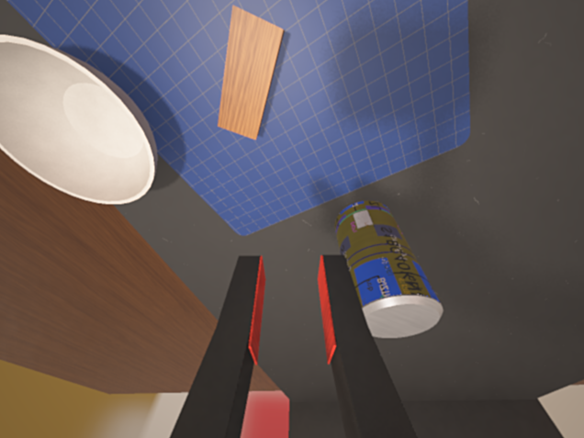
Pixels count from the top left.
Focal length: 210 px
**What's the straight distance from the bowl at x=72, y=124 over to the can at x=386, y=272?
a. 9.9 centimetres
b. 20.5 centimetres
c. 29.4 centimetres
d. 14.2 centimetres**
c

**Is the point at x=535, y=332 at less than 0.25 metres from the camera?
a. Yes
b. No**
b

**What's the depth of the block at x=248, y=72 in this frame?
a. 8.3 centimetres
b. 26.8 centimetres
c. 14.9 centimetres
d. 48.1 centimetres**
c

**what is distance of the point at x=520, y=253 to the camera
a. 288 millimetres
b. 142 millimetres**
a

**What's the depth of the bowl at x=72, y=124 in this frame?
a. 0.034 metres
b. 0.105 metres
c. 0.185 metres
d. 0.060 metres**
c

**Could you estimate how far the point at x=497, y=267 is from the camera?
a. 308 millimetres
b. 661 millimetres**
a

